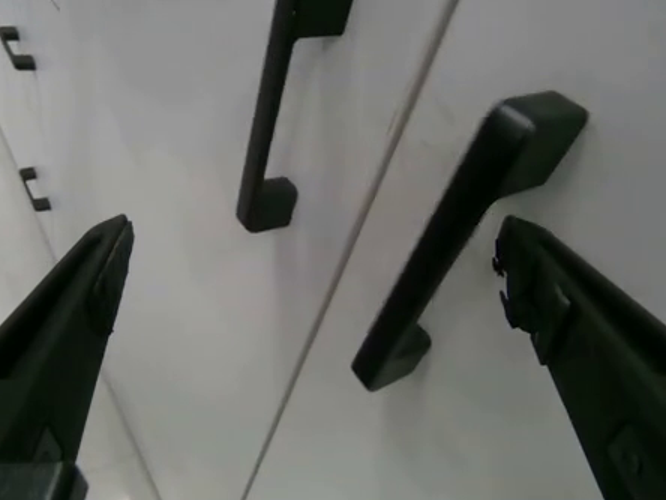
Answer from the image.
depth order the spot at pixel (465, 380) vs the spot at pixel (117, 78) - farther: spot at pixel (117, 78)
camera-nearest of the spot at pixel (428, 57) and the spot at pixel (636, 140): spot at pixel (636, 140)
the spot at pixel (536, 319)–the spot at pixel (117, 78) distance (cm): 30.0
the spot at pixel (320, 152) or the spot at pixel (653, 461) farther away: spot at pixel (320, 152)
dist the spot at pixel (653, 461) to the spot at pixel (465, 380) (cm): 7.2
camera range to the spot at pixel (536, 319) (cm): 10.7
direct distance the spot at pixel (320, 152)–the spot at pixel (636, 140) (cm): 9.2
